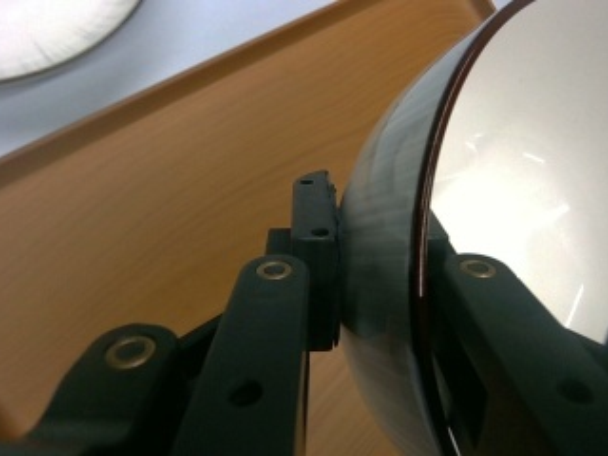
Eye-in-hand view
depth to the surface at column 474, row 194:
15.8 centimeters
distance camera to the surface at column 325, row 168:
24.0 centimeters
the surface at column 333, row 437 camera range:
21.7 centimeters
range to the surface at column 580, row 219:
16.3 centimeters
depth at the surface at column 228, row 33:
23.5 centimeters
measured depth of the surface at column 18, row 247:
18.5 centimeters
